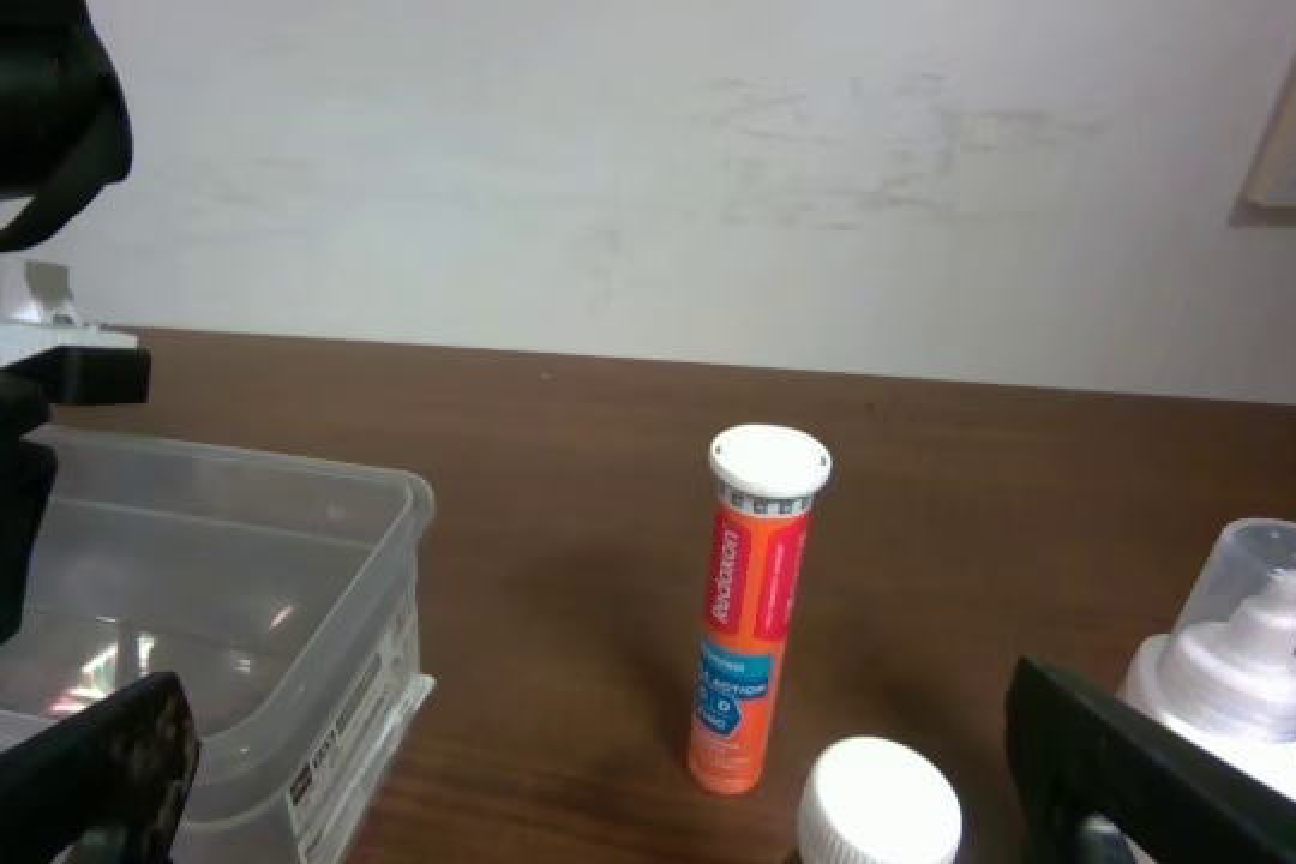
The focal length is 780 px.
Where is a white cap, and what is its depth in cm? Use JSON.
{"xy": [877, 802], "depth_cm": 15.1}
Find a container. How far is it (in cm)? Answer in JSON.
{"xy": [771, 464], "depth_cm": 22.0}
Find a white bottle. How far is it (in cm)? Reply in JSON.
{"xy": [1234, 675], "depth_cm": 18.1}
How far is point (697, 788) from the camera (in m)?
0.281
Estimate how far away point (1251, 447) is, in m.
0.501
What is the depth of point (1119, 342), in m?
0.549
